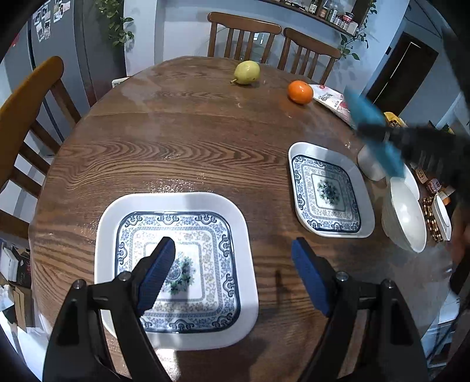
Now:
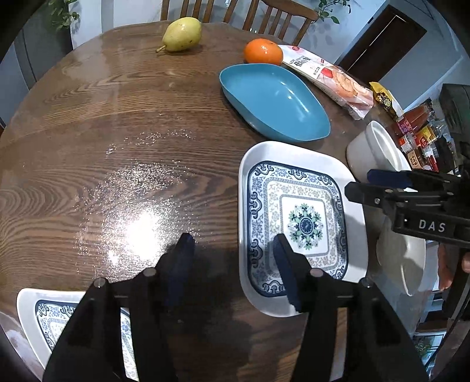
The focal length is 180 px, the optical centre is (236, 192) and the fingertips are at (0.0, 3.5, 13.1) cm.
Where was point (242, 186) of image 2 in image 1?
[290, 165]
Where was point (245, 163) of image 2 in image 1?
[290, 153]
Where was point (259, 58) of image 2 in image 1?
[298, 94]
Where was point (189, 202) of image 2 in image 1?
[250, 164]
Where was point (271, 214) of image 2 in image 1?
[307, 182]
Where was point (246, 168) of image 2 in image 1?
[291, 156]
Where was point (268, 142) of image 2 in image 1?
[304, 142]
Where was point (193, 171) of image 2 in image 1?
[255, 151]
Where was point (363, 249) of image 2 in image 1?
[371, 215]
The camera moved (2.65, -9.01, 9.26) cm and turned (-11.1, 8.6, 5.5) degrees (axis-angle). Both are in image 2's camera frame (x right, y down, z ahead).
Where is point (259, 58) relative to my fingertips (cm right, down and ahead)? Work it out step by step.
Same point in image 1: (298, 94)
Lens distortion: too large to triangulate
Estimated depth ≈ 20.3 cm
Right of the camera ≈ 3.3 cm
Down from the camera ≈ -19.2 cm
From the fingertips = (right, down, depth) - fingertips = (3.3, -19.2, 20.3) - (0.0, 3.5, 13.1) = (3.3, -22.7, 7.2) cm
If I closed now, would that point be between the fingertips? no
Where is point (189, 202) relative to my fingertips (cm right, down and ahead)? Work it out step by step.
Same point in image 1: (250, 164)
Lens distortion: small
Without the rotation = (250, 164) rotated by (11.1, -8.6, -5.5) degrees = (218, 127)
Parallax in y = 127 - 202 = -75 px
Pixels from centre = 127 - 192 = -65 px
Depth = (focal length · move down - pixels from centre · move ahead) / parallax = (180 · (-9.01) - (-65) · 9.26) / (-75) = (-1621.8 - (-601.9)) / (-75) = -1019.9 / (-75) = 13.6 cm
Right of the camera = (x - centre x) · depth / focal length = (189 - 236) · 13.6 / 180 = -3.6 cm
Down from the camera = (y - centre y) · depth / focal length = (202 - 192) · 13.6 / 180 = 0.8 cm
From the fingertips = (right, down, depth) - fingertips = (-3.6, 0.8, 13.6) - (0.0, 3.5, 13.1) = (-3.6, -2.7, 0.5) cm
If I closed now, would that point be between the fingertips? no
